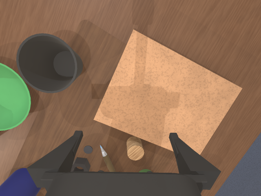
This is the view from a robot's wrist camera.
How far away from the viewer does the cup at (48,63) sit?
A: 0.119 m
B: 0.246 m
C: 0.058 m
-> B
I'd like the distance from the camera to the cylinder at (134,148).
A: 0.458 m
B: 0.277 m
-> B
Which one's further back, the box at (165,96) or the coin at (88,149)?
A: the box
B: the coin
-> B
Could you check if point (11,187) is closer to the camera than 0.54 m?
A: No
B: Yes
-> B
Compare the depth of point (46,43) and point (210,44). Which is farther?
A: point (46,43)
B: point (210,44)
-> B
